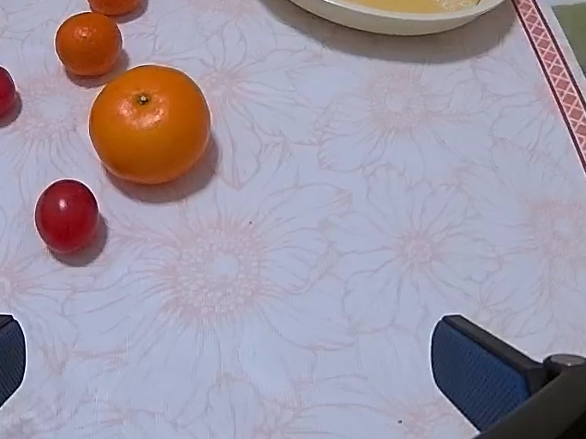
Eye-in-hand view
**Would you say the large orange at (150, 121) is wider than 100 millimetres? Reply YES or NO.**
NO.

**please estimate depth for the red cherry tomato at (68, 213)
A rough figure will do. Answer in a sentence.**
Relative to the camera, the red cherry tomato at (68, 213) sits at a depth of 278 millimetres.

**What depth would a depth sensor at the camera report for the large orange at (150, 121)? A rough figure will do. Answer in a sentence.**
The camera is separated from the large orange at (150, 121) by 289 millimetres.

